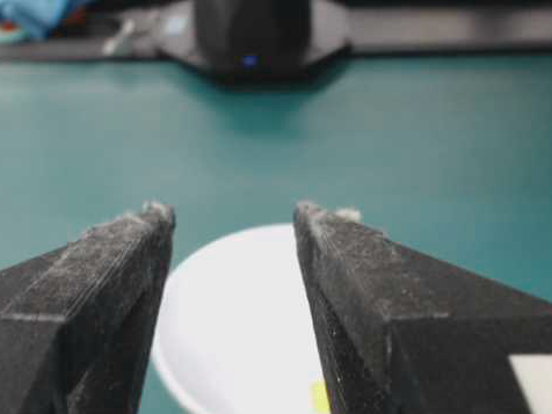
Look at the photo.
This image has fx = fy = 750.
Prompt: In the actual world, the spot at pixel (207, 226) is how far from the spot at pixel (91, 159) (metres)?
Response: Somewhere around 0.145 m.

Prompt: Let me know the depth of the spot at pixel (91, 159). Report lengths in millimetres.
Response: That's 655 mm.

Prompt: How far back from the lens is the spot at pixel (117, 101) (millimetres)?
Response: 737 mm or so.

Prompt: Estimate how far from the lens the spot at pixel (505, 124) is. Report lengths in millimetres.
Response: 695 mm.

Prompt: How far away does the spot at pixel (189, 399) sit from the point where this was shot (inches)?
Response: Roughly 14.6 in from the viewpoint.

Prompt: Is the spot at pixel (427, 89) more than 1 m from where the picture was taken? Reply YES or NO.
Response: NO

